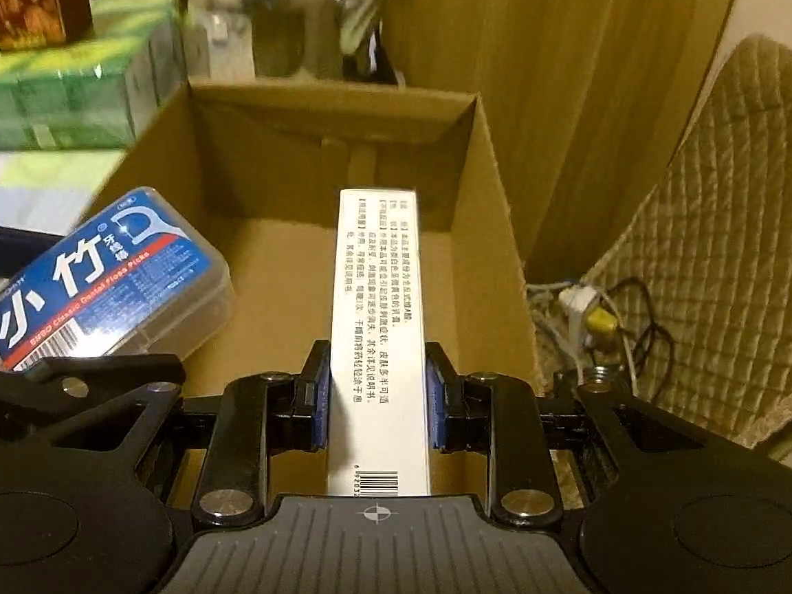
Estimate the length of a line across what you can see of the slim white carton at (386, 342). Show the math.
Physical size ≈ 2.4 cm
Edges: (331, 342), (424, 342)
Size in pixels = 424 - 331 = 93 px
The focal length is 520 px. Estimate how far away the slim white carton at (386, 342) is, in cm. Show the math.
Distance from the camera = focal length × physical size / size in pixels = 520 × 2.4 / 93 = 13.4 cm
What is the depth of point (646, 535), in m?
0.047
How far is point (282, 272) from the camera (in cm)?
38.9
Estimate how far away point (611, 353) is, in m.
0.701
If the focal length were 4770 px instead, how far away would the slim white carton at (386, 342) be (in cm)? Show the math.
Distance from the camera = focal length × physical size / size in pixels = 4770 × 2.4 / 93 = 123.1 cm
